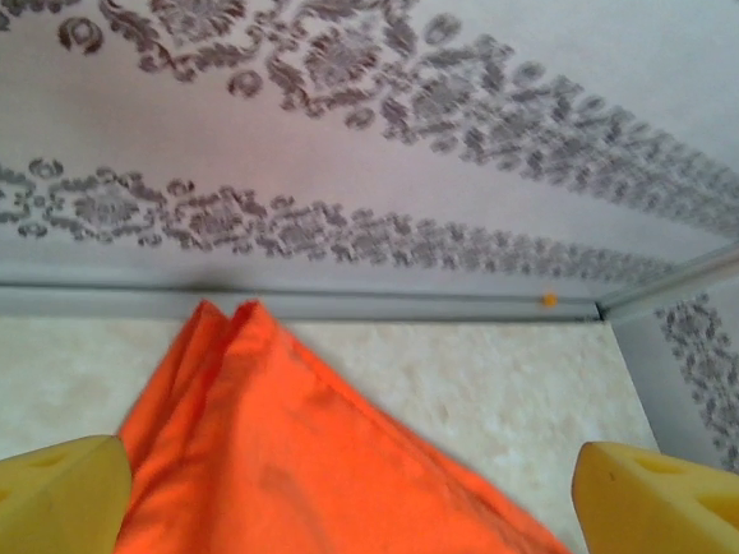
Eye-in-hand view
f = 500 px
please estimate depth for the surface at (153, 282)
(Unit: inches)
12.8 inches

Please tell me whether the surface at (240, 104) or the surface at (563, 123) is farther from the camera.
the surface at (563, 123)

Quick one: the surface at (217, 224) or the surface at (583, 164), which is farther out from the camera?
the surface at (583, 164)

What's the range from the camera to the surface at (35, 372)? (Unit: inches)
10.4 inches

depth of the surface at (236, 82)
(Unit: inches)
7.8 inches

